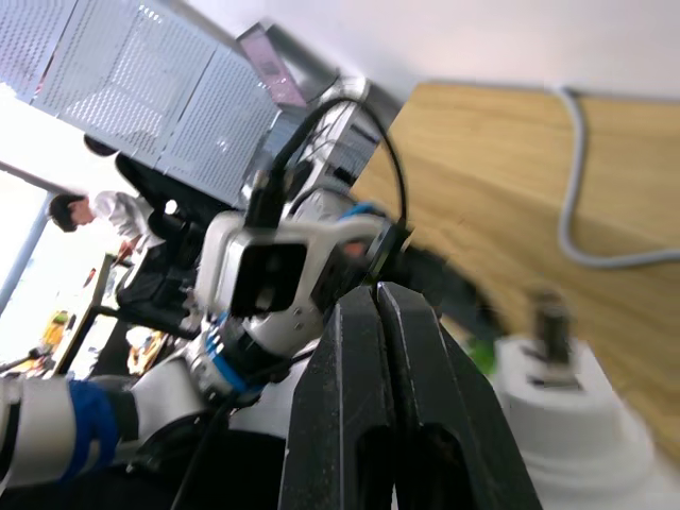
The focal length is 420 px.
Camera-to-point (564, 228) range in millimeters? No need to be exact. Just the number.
330
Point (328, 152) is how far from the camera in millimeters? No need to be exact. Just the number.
847
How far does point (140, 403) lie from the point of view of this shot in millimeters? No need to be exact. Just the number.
291
